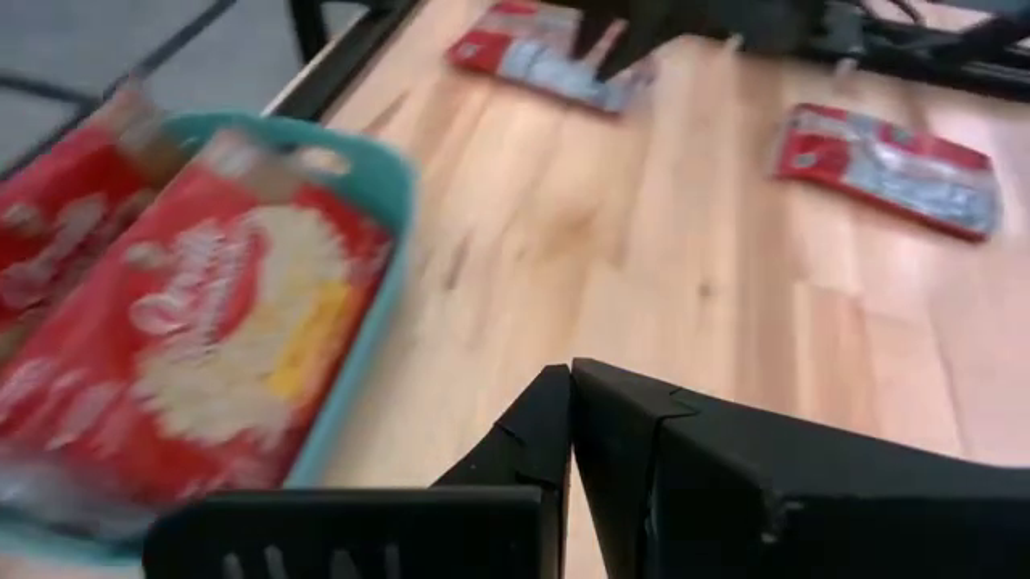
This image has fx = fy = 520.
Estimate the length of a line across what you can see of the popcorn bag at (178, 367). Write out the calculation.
Physical size ≈ 15.0 cm
Endpoints: (105, 484), (301, 172)
Size in pixels = √((301 − 105)² + (484 − 172)²) = 368 px
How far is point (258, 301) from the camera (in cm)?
21.1
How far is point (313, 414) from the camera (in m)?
0.215
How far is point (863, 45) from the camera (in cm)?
49.8
